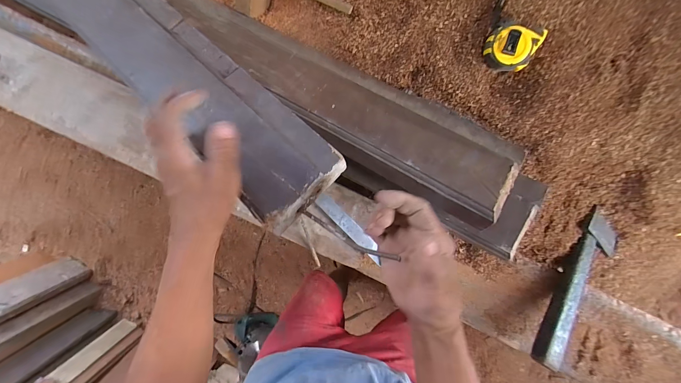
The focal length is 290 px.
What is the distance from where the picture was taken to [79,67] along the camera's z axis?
550 millimetres

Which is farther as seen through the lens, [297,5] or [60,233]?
[60,233]

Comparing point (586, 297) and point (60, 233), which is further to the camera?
point (60, 233)

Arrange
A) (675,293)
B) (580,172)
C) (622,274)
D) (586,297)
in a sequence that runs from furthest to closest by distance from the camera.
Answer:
(675,293) > (622,274) > (586,297) > (580,172)

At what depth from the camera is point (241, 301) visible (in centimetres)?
125.8

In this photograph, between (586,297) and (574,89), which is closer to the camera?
(574,89)

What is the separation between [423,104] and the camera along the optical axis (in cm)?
44.9

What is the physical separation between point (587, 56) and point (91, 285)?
184.4 cm

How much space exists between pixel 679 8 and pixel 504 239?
17.15 inches

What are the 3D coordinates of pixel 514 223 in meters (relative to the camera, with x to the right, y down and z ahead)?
(0.263, 0.048, 0.444)

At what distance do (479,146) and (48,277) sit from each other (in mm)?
1624

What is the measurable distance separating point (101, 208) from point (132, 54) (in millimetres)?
1222

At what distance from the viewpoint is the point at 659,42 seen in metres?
0.455

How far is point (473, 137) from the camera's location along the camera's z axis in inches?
16.78

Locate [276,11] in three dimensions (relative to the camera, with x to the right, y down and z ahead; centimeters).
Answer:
(-11.6, -32.7, 53.4)

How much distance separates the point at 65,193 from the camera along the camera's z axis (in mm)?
1356

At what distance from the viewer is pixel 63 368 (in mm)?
1050

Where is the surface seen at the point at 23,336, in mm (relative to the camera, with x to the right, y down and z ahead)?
(-1164, 531, 1078)

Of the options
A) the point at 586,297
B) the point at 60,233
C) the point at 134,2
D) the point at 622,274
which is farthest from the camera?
the point at 60,233

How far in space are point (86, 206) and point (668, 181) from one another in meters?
1.945

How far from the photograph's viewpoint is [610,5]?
1.444 ft

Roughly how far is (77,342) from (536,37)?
5.851ft

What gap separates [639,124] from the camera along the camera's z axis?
1.578 feet
